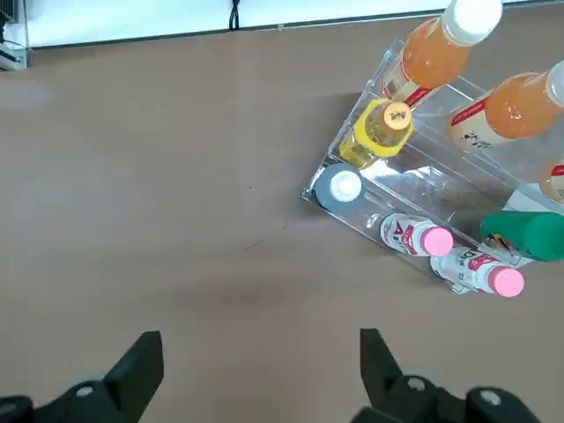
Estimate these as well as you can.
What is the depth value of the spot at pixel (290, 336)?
664 millimetres

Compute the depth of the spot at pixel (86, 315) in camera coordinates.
679 millimetres

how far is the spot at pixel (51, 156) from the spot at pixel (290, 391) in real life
663 millimetres

